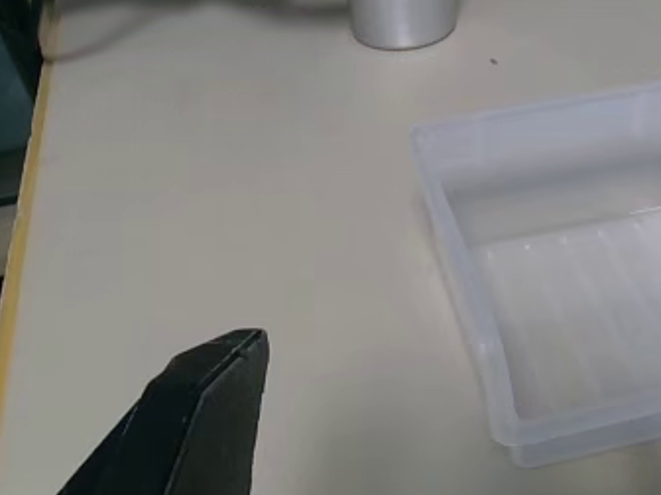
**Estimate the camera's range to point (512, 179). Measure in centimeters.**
25.2

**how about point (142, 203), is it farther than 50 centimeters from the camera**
No.

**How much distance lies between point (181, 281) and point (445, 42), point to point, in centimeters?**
19.3

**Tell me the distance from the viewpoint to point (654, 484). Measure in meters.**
0.175

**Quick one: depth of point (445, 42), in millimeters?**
380

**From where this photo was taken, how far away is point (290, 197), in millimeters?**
292

